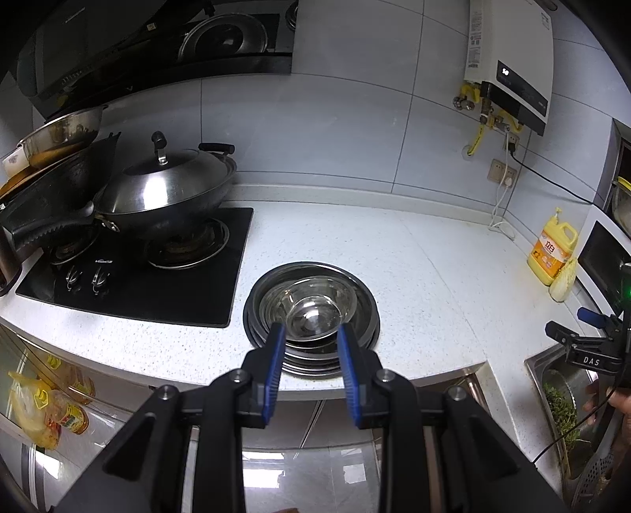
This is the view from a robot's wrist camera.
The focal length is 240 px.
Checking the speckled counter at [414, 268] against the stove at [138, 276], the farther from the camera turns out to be the speckled counter.
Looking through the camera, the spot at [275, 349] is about 0.097 metres away.
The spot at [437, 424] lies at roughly 0.063 metres from the camera.
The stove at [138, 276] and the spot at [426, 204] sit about 0.813 metres from each other.
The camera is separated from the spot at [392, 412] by 0.061 metres.
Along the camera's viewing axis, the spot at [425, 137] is 0.584 metres out.
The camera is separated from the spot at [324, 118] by 0.544 metres.
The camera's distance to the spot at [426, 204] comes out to 0.712 metres.
